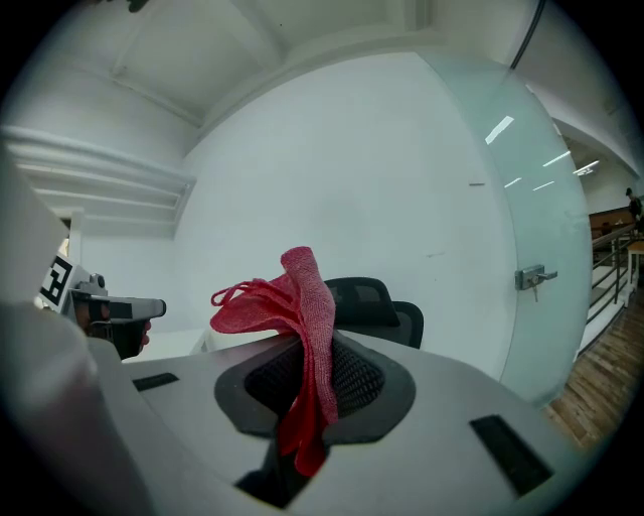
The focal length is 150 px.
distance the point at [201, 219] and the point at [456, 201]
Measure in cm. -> Somewhere around 160.8 cm.
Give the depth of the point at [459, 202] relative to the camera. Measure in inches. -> Depth: 19.4 in.
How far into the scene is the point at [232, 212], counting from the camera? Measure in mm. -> About 883 mm.
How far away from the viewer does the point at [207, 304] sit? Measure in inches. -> It's 38.9 in away.
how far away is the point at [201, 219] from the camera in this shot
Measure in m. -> 1.010 m, roughly.
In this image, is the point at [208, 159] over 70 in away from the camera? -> no
